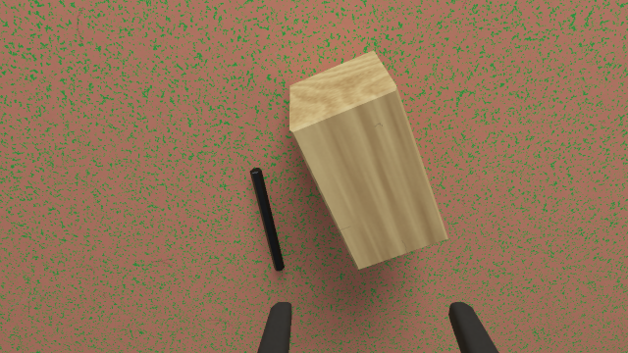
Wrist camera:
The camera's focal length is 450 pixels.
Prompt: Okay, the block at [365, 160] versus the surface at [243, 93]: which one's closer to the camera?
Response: The block at [365, 160]

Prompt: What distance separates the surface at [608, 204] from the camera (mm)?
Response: 209 millimeters

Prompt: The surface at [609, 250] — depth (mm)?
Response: 223 millimeters

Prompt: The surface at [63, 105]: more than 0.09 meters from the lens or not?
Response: Yep

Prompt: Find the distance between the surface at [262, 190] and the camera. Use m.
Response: 0.193 meters

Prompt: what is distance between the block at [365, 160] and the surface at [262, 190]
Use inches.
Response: 2.5 inches

